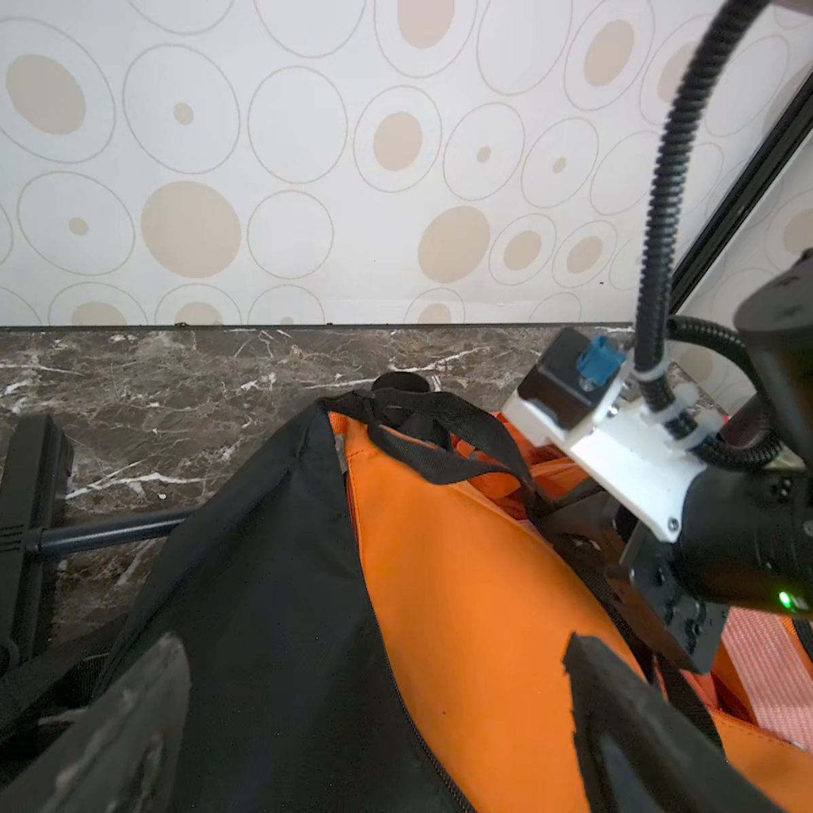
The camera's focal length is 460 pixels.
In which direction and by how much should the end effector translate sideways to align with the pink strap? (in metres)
My estimate is 0.252 m to the right.
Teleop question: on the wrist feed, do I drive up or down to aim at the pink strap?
Direction: down.
